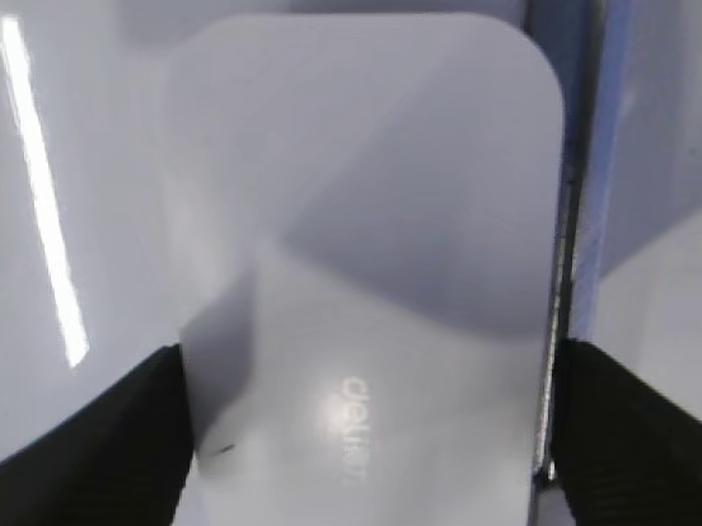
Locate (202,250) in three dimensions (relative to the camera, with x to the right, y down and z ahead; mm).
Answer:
(-24, -2, 103)

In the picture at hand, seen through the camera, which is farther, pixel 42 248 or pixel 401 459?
pixel 42 248

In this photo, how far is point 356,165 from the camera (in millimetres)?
95

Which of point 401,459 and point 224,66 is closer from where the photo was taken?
point 224,66

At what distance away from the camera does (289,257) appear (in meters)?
0.10

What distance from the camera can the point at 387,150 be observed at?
0.09 m

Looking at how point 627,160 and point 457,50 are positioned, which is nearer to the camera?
point 457,50

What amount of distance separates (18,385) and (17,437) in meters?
0.02

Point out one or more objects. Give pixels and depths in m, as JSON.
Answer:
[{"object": "eraser", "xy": [366, 301], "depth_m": 0.103}]

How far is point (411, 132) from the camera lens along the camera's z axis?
93 millimetres

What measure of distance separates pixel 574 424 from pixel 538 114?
0.05 m

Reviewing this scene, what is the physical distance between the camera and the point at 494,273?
0.324 feet

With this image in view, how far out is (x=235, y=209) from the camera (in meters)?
0.10

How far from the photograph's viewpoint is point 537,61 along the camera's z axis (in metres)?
0.09

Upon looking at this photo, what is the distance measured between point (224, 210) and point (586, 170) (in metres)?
0.07

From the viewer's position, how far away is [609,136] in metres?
0.12

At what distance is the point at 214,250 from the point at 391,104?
37 millimetres

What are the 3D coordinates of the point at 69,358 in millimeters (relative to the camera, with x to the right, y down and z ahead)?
(-70, 24, 160)
